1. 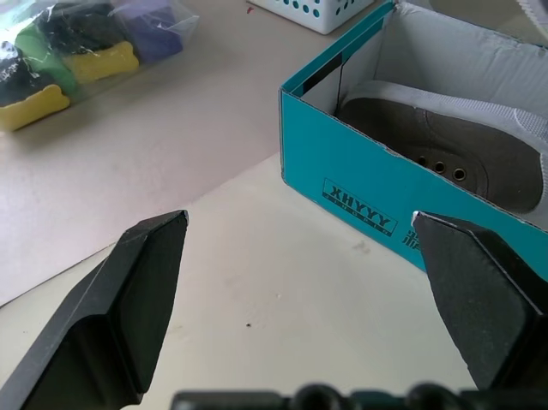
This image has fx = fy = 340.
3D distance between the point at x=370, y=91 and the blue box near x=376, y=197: 0.087m
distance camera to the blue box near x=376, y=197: 0.207m
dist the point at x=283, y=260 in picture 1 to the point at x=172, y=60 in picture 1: 0.283m
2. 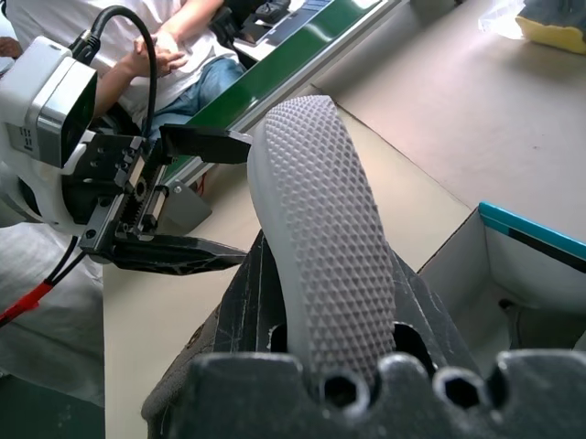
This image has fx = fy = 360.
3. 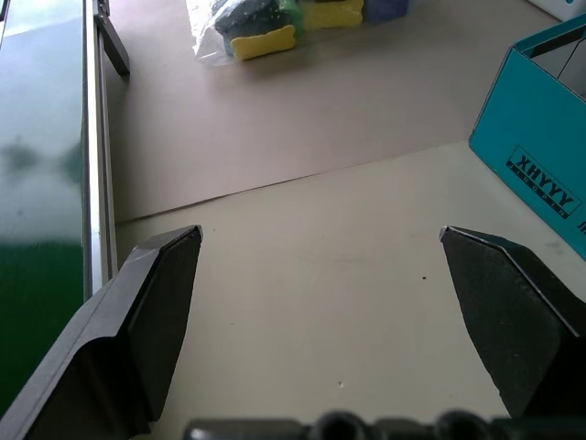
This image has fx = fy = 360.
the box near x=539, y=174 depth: 0.245m
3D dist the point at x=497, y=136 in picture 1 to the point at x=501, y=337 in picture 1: 0.178m
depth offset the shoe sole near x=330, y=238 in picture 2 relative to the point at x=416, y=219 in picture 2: -0.242m
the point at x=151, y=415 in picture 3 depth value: 0.069m
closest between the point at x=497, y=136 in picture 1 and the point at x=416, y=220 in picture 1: The point at x=416, y=220 in picture 1
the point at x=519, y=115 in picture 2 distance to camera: 0.326m
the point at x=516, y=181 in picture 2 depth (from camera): 0.289m
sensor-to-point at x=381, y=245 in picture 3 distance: 0.251m
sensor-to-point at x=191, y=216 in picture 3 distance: 0.291m
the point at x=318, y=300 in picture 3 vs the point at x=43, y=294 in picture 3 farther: The point at x=318, y=300 in picture 3
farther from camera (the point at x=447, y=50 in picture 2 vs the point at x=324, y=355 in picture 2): The point at x=447, y=50 in picture 2
